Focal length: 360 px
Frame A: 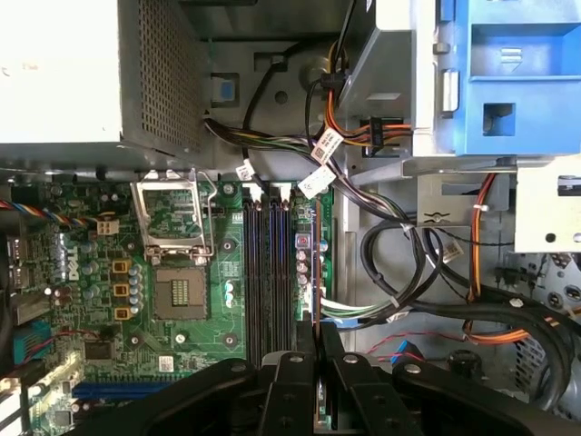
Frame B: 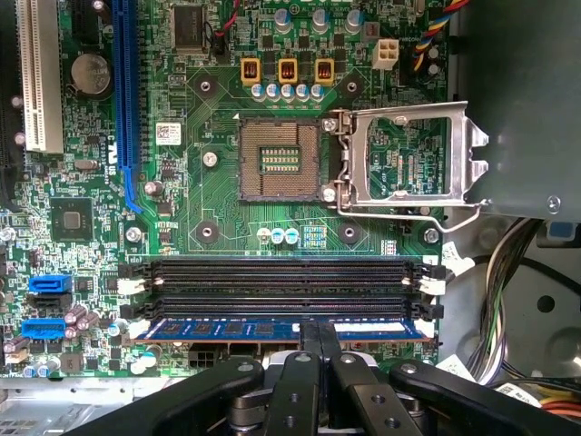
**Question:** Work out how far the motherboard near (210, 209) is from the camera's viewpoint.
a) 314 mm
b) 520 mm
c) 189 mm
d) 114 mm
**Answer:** c) 189 mm

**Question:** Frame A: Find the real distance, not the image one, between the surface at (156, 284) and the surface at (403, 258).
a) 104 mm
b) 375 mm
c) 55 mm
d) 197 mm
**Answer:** d) 197 mm

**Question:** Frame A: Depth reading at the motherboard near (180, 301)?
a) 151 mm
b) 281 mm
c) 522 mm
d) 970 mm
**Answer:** b) 281 mm

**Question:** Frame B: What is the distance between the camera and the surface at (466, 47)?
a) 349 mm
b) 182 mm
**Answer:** b) 182 mm

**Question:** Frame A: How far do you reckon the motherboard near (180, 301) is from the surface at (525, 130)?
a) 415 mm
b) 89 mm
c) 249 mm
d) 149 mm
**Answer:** c) 249 mm

